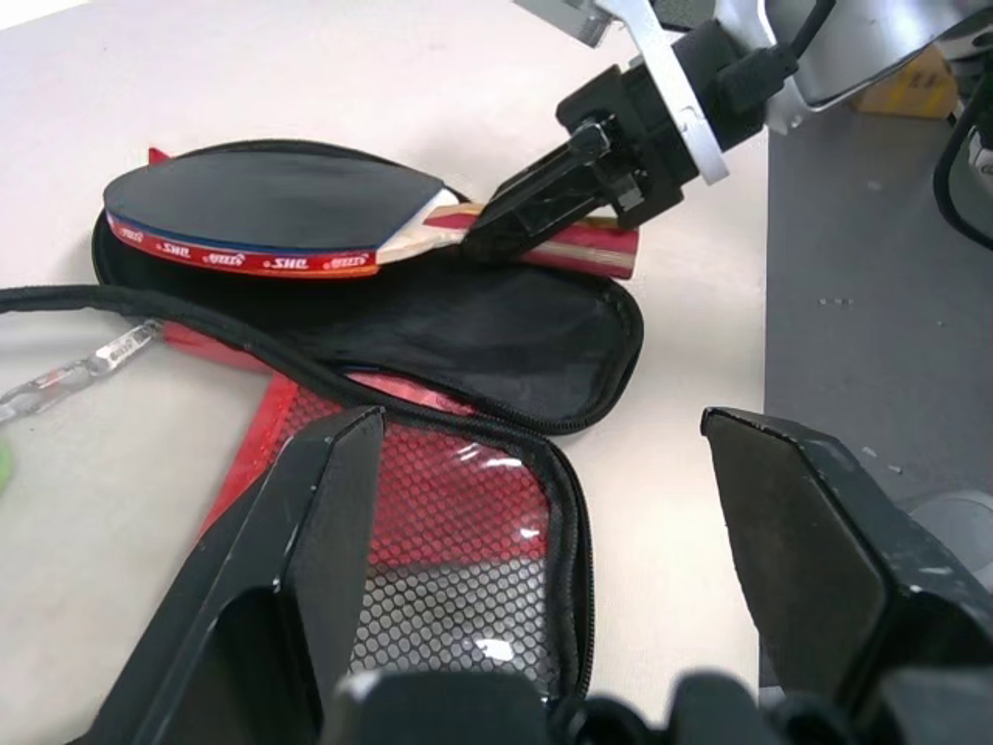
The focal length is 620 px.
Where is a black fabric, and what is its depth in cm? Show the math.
Location: (536, 345)
Endpoints: (96, 274), (633, 365)
Apparent size = √((633 - 96)² + (365 - 274)²) = 545 px
Actual size ≈ 23.8 cm
Distance = focal length · actual size / apparent size = 620 · 23.8 / 545 = 27.1 cm
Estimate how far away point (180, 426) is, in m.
0.232
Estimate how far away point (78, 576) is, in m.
0.191
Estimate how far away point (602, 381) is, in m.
0.256
